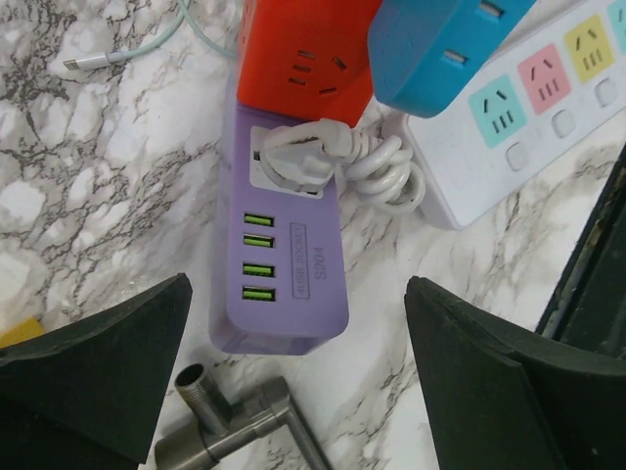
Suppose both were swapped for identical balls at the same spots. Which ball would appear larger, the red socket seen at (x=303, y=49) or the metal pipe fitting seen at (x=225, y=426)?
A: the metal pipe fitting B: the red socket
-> B
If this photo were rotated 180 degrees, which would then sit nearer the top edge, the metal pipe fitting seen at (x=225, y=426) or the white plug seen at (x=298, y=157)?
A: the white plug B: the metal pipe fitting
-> B
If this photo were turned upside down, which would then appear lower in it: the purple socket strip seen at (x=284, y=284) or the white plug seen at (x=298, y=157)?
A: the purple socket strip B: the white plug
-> B
